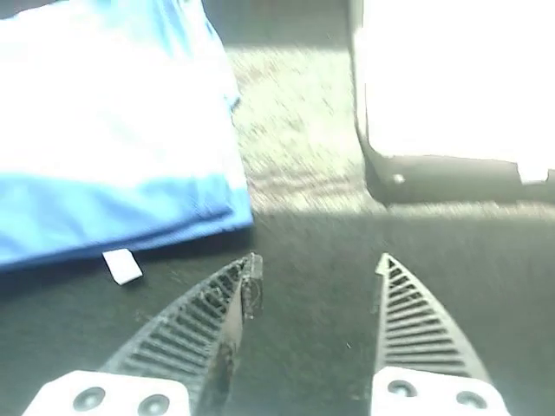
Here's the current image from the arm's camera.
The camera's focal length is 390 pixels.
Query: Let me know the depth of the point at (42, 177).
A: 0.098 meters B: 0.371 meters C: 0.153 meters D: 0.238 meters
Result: D: 0.238 meters
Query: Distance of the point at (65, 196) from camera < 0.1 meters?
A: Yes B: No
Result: B: No
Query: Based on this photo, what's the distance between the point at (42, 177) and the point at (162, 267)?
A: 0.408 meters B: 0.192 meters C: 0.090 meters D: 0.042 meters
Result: C: 0.090 meters
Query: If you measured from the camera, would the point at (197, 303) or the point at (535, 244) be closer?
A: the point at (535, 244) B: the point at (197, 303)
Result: B: the point at (197, 303)
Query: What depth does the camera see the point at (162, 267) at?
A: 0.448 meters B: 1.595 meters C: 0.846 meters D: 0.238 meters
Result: D: 0.238 meters
